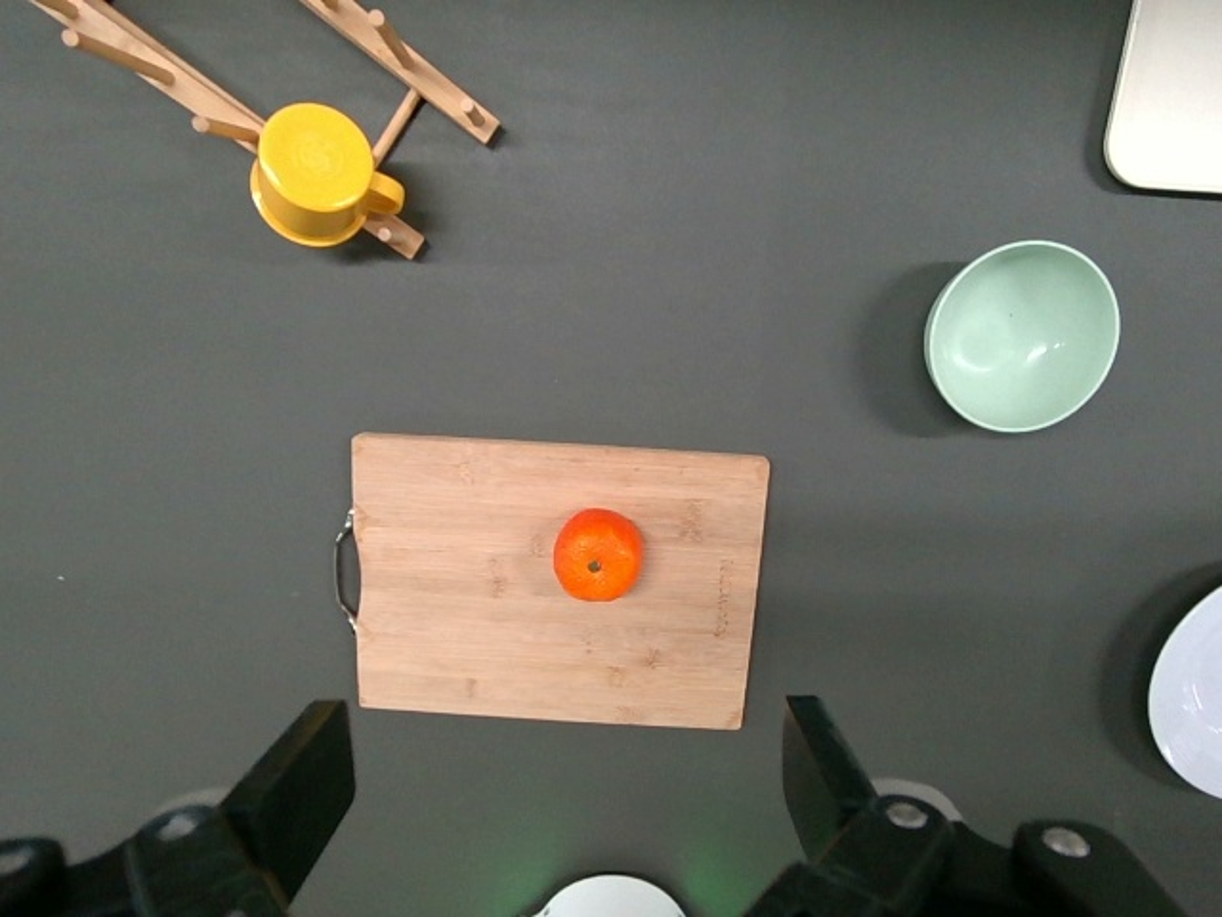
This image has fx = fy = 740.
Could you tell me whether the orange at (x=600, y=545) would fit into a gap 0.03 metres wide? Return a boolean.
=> false
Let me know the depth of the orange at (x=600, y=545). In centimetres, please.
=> ~54.6 centimetres
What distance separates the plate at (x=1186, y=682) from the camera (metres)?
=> ~0.626 metres
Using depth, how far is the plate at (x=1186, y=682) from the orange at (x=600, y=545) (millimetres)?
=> ~521 millimetres
